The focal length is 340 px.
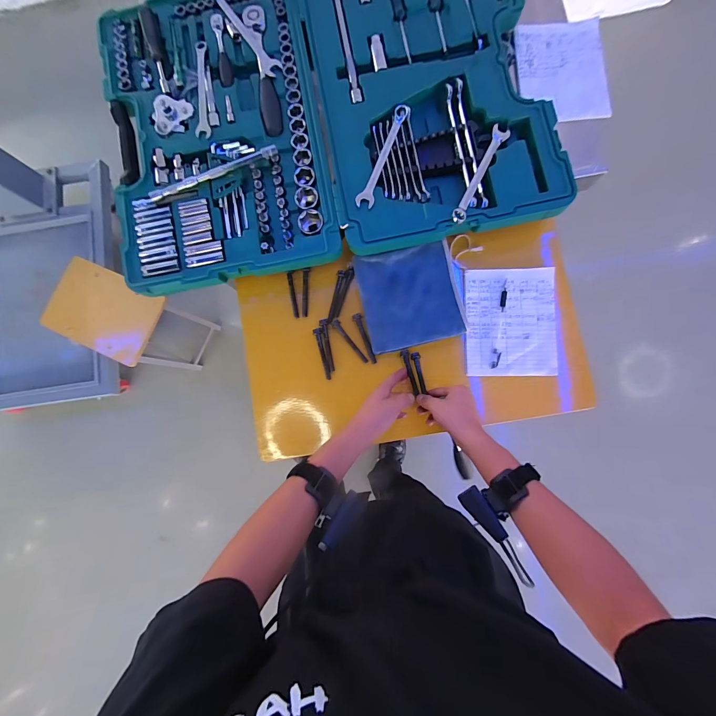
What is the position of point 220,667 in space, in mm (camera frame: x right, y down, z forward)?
(-95, 214, 235)

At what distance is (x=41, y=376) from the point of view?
55.26 inches

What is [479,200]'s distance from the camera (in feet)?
1.84

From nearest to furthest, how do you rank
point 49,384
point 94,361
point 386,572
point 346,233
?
1. point 386,572
2. point 346,233
3. point 94,361
4. point 49,384

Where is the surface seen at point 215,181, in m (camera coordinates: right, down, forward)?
(-0.241, -0.300, 0.578)

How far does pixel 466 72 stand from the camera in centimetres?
57.7

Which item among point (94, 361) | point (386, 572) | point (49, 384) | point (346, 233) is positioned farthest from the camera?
point (49, 384)

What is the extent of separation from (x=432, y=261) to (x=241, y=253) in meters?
0.33

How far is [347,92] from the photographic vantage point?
1.928 feet

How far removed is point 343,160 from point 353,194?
0.07 meters

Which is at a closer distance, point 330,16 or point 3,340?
point 330,16

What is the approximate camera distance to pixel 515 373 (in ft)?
1.93

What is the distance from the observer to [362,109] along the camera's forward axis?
1.926 ft

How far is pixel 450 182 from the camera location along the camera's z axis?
0.59 m

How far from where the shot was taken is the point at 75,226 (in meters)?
1.38

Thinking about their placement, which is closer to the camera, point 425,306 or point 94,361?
point 425,306

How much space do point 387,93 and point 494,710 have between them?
78.5 cm

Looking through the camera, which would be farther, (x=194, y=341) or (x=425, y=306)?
(x=194, y=341)

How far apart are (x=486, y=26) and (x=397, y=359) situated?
589mm

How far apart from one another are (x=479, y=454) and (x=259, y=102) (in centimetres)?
68.6

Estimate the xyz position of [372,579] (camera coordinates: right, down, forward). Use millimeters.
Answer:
(16, 243, 375)

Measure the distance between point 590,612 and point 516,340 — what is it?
0.39m

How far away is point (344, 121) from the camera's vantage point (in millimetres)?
584
